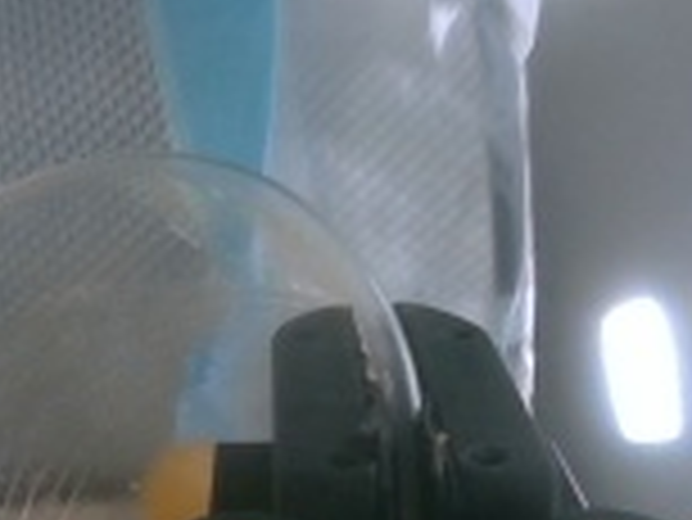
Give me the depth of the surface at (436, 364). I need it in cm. 9.7 centimetres.
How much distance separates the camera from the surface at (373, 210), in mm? 198 millimetres.
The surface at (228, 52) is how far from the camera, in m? 0.178 metres.
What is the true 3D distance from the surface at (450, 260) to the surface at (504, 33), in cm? 4.6 centimetres.
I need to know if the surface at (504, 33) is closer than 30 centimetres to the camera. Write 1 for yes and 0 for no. 1
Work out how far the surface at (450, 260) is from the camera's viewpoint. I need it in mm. 205 millimetres.
